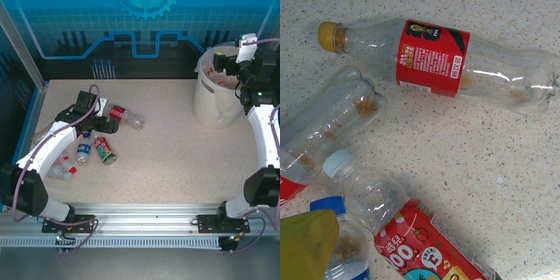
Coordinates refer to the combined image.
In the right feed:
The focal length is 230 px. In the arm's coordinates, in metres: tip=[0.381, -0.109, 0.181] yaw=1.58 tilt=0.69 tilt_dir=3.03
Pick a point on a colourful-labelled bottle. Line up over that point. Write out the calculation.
Colourful-labelled bottle: pixel (417, 245)
Where the gripper would land: (435, 200)
Error right in the picture ≈ -0.016 m
Error up in the picture ≈ -0.034 m
Picture right, in the arm's axes = (cos(yaw), sin(yaw)) = (cos(1.58), sin(1.58)) = (-0.009, 1.000)
Picture up, in the arm's axes = (-sin(yaw), cos(yaw)) = (-1.000, -0.009)
Move = error right × picture right + error up × picture up = -0.016 × (-0.009, 1.000) + (-0.034) × (-1.000, -0.009) = (0.034, -0.016) m
New position = tip + move = (0.381, -0.109) + (0.034, -0.016) = (0.415, -0.125) m
Length of the move = √(0.034² + (-0.016)²) = 0.038 m
Lined up already (within 0.02 m)? 0.038 ≥ 0.02, so no
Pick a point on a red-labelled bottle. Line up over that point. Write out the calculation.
Red-labelled bottle: pixel (452, 61)
Where the gripper would land: (435, 200)
Error right in the picture ≈ 0.012 m
Error up in the picture ≈ 0.131 m
Picture right, in the arm's axes = (cos(yaw), sin(yaw)) = (cos(1.58), sin(1.58)) = (-0.009, 1.000)
Picture up, in the arm's axes = (-sin(yaw), cos(yaw)) = (-1.000, -0.009)
Move = error right × picture right + error up × picture up = 0.012 × (-0.009, 1.000) + 0.131 × (-1.000, -0.009) = (-0.131, 0.011) m
New position = tip + move = (0.381, -0.109) + (-0.131, 0.011) = (0.250, -0.098) m
Length of the move = √((-0.131)² + 0.011²) = 0.131 m
Lined up already (within 0.02 m)? 0.131 ≥ 0.02, so no
